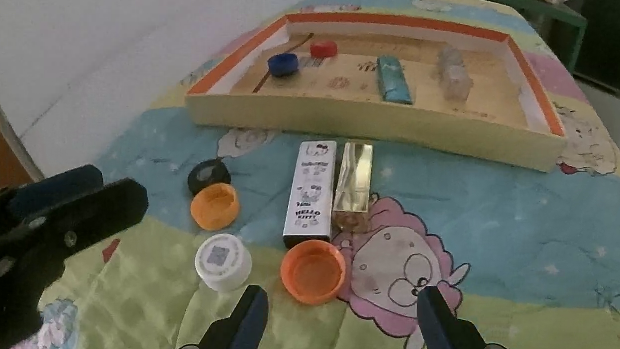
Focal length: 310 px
Input: is the orange cap located at x=313, y=273 over 2 inches wide
Return a boolean.
Output: false
Input: Which is farther from the spot the photo was taken from, the white cap located at x=224, y=262 or the Hello Kitty box located at x=312, y=192?
Output: the Hello Kitty box
Input: For the cardboard tray located at x=375, y=125 and the orange cap located at x=313, y=273, whose distance to the camera is larger?
Output: the cardboard tray
Input: Please determine how far apart the white cap located at x=224, y=262 and the cardboard tray located at x=375, y=125 are.
Output: about 5.2 inches
